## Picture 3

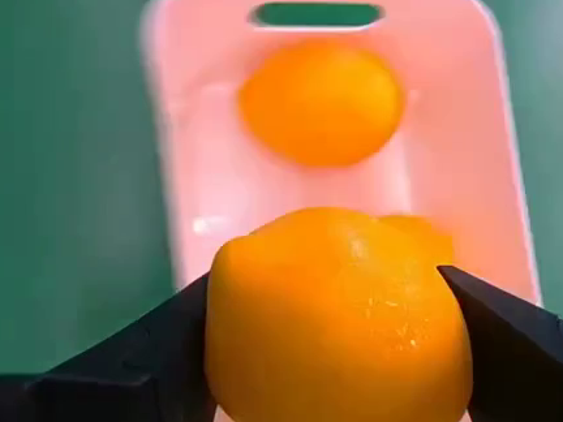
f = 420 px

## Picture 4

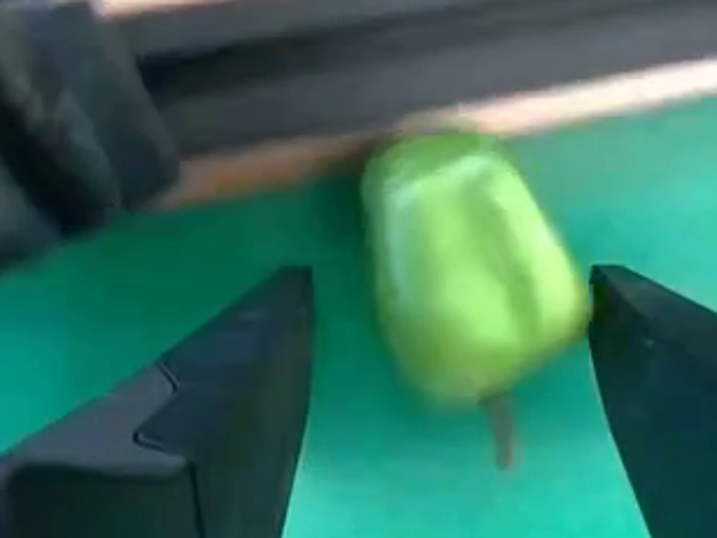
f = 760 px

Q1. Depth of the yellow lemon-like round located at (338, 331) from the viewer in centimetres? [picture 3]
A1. 7.3 centimetres

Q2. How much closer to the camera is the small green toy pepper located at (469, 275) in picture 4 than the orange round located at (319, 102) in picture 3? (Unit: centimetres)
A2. 9.0 centimetres

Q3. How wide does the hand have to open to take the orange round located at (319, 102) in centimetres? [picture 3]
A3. 6.9 centimetres

